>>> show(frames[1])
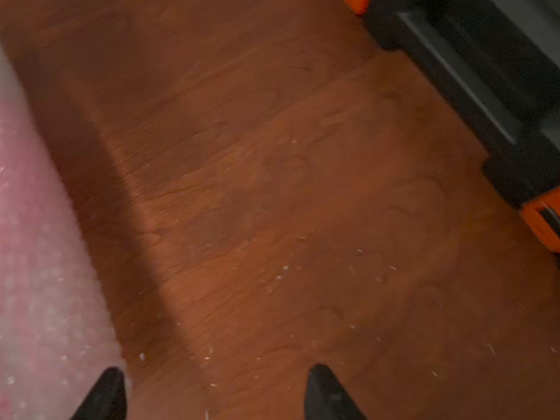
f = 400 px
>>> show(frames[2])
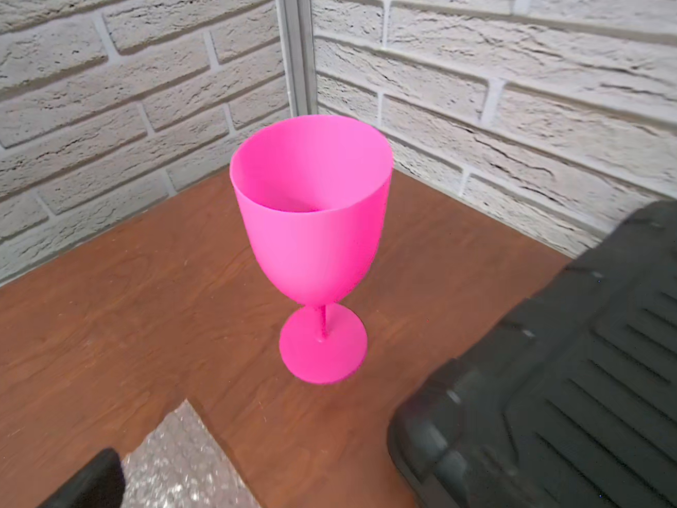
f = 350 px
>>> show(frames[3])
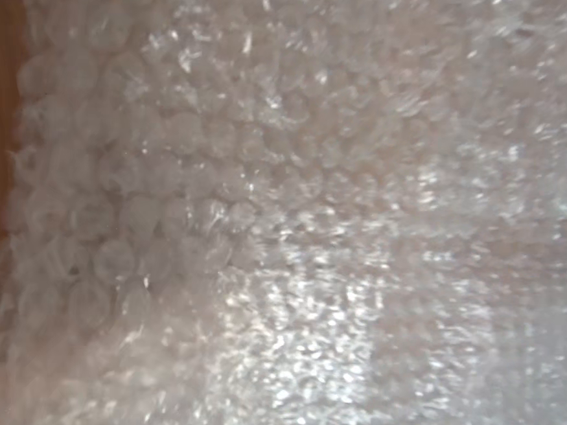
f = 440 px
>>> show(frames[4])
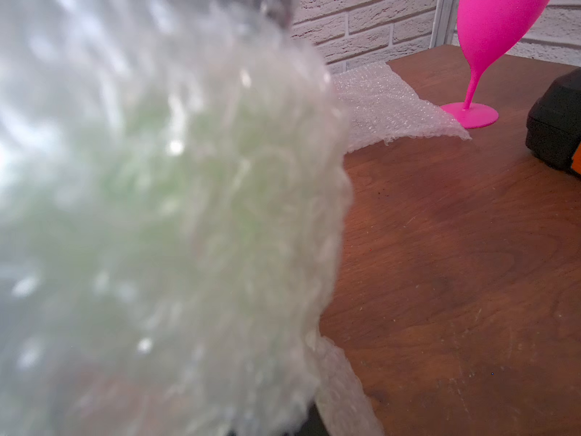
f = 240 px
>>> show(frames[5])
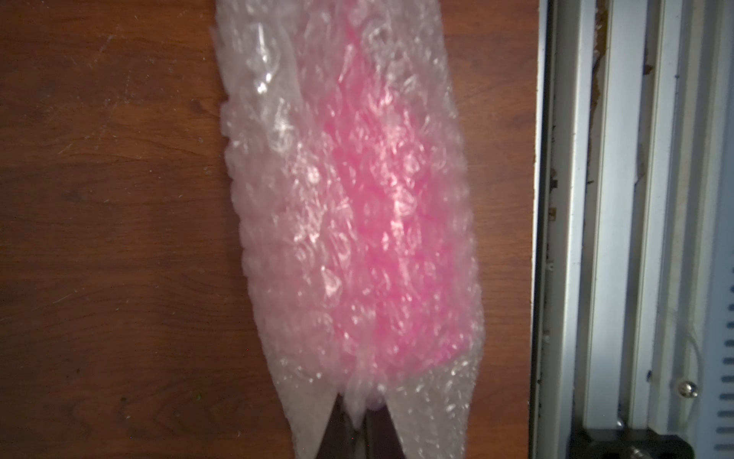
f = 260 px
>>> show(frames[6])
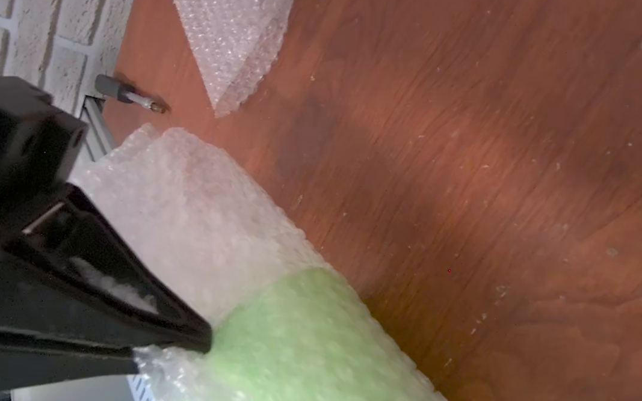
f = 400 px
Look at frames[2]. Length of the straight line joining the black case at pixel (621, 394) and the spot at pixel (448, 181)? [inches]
about 12.3 in
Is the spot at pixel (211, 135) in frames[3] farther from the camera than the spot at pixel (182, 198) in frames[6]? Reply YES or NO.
NO
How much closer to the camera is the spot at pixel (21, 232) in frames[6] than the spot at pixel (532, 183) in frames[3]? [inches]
2.0 in
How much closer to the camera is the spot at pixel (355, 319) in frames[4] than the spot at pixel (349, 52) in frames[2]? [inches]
12.2 in
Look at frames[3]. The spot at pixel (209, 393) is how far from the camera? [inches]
about 5.4 in
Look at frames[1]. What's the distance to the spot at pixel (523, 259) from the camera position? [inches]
about 12.2 in
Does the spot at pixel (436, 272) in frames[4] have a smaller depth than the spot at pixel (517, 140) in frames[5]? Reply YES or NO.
NO
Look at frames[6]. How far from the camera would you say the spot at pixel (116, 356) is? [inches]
about 5.7 in
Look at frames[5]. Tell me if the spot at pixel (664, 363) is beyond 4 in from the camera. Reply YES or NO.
YES
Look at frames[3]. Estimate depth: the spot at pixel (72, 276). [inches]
about 4.4 in
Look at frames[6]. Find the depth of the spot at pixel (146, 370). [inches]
about 5.7 in
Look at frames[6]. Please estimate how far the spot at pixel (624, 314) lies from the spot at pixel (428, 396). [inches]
about 2.8 in
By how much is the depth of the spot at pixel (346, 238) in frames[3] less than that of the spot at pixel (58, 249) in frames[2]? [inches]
11.8 in
